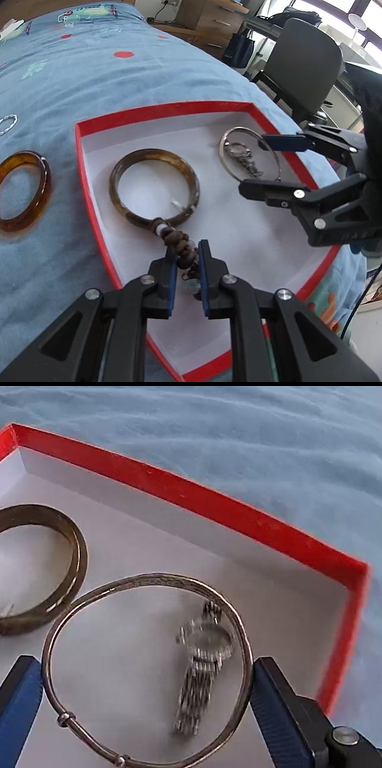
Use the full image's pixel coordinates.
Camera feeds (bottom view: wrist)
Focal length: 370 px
Comparing the bedspread at (256,411) with the silver watch at (200,672), the nearer to the camera is the silver watch.
The scene depth at the red box at (351,612) is 136mm.
The estimated depth of pixel (116,480) from the camera is 178mm.
